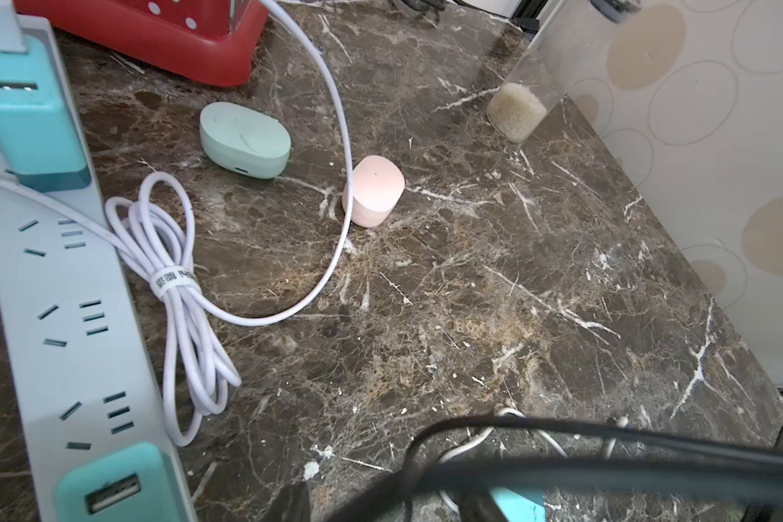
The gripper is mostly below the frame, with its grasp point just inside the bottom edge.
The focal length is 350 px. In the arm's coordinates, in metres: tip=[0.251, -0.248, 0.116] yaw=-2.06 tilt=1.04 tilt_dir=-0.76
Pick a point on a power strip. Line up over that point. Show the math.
Power strip: at (81, 369)
Where the gripper would land: (296, 509)
Offset right in the picture ~ -0.101 m
Offset up in the picture ~ 0.047 m
Picture right, in the arm's axes = (cos(yaw), sin(yaw)) = (cos(-2.06), sin(-2.06)) = (-0.470, -0.883)
Picture up, in the arm's axes = (-sin(yaw), cos(yaw)) = (0.883, -0.470)
Move = offset right * picture right + offset up * picture up = -0.101 * (-0.470, -0.883) + 0.047 * (0.883, -0.470) = (0.089, 0.067) m
New position = tip + move = (0.251, -0.248) + (0.089, 0.067) = (0.340, -0.181) m
Length of the move = sqrt(0.089**2 + 0.067**2) = 0.111 m
Lined up before moving (within 0.02 m)? 0.111 >= 0.02, so no
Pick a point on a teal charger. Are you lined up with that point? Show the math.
Teal charger: at (16, 87)
Where the gripper would land: (296, 509)
Offset right in the picture ~ -0.142 m
Offset up in the picture ~ 0.134 m
Picture right, in the arm's axes = (cos(yaw), sin(yaw)) = (cos(-2.06), sin(-2.06)) = (-0.470, -0.883)
Picture up, in the arm's axes = (-sin(yaw), cos(yaw)) = (0.883, -0.470)
Move = offset right * picture right + offset up * picture up = -0.142 * (-0.470, -0.883) + 0.134 * (0.883, -0.470) = (0.185, 0.062) m
New position = tip + move = (0.251, -0.248) + (0.185, 0.062) = (0.436, -0.186) m
Length of the move = sqrt(0.185**2 + 0.062**2) = 0.195 m
Lined up (within 0.02 m)? 0.195 >= 0.02, so no
